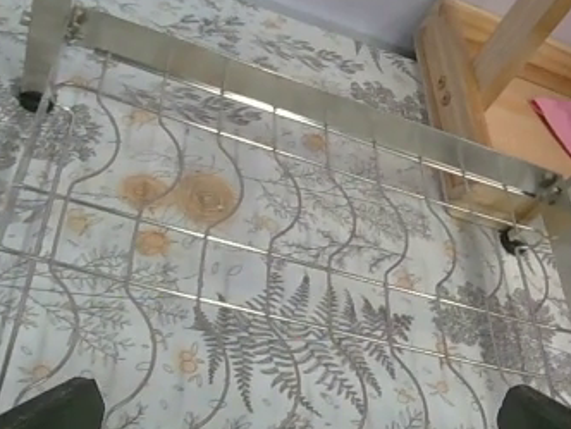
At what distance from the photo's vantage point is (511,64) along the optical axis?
0.540m

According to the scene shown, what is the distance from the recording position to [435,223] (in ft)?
1.729

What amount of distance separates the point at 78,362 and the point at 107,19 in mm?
202

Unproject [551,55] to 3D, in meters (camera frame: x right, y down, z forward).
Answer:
(0.269, -0.160, 0.680)

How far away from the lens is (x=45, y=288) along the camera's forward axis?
0.370 metres

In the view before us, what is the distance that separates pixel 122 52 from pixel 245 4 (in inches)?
7.71

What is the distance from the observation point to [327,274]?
452 mm

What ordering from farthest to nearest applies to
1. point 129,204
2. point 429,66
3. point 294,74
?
point 429,66 → point 294,74 → point 129,204

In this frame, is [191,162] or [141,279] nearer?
[141,279]

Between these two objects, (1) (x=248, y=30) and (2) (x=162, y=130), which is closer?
(2) (x=162, y=130)

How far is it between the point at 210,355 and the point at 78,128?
0.178m

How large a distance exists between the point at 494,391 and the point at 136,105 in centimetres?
40.8

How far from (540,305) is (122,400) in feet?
1.510

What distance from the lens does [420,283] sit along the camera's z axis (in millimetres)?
481

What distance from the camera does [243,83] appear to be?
0.462m

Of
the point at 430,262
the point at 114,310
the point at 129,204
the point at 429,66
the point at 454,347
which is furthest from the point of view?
the point at 429,66

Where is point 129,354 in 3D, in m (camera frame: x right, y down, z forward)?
(-0.030, 0.027, 0.128)

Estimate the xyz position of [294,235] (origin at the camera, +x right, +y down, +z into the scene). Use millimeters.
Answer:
(7, 15, 463)

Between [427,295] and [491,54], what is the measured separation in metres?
0.223

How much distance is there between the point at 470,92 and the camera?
55.9 cm

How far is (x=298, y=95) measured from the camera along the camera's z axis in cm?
47.7

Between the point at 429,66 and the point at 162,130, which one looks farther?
the point at 429,66

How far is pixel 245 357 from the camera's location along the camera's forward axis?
390 millimetres
